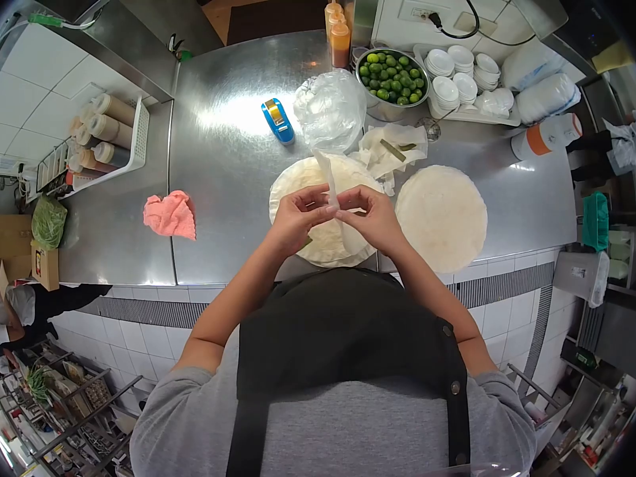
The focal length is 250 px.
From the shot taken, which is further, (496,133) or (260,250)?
(496,133)

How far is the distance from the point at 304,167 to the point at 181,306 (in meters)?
1.533

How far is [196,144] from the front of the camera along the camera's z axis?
1.927 feet

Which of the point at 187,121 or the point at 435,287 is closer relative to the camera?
the point at 435,287

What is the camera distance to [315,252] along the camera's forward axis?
57.5cm

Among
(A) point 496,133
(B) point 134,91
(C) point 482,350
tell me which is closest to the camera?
(C) point 482,350

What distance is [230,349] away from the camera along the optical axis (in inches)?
9.93

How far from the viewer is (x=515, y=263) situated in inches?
56.44

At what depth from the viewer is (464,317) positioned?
1.119 ft

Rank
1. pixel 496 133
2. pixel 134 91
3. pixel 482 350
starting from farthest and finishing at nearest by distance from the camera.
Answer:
pixel 496 133, pixel 134 91, pixel 482 350

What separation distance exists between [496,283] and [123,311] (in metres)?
3.321

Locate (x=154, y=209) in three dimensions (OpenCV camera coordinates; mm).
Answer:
(-444, -79, 558)

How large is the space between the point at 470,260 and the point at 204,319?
61.2 centimetres

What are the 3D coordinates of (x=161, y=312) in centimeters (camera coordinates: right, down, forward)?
(-119.0, 57.0, 153.9)

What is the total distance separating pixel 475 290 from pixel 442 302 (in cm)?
174.5

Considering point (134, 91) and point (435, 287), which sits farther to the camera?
point (134, 91)

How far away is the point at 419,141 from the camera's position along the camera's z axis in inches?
21.78

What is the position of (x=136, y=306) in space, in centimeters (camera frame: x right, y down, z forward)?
(-150.0, 56.8, 156.7)

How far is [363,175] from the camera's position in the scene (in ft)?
1.854

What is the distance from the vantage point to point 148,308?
1557mm

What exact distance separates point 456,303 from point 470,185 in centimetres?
34.0

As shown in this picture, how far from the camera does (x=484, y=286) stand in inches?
66.90

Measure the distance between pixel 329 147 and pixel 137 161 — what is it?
54.1 cm
